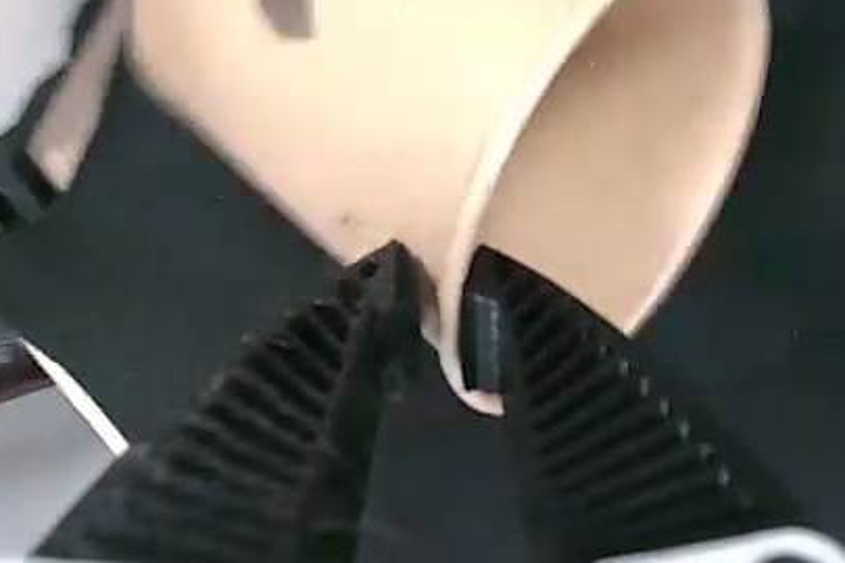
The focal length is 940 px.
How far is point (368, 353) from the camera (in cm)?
11.5
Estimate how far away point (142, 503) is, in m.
0.09
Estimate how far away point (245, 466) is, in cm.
9.3
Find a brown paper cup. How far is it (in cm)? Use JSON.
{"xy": [451, 74], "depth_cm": 13.4}
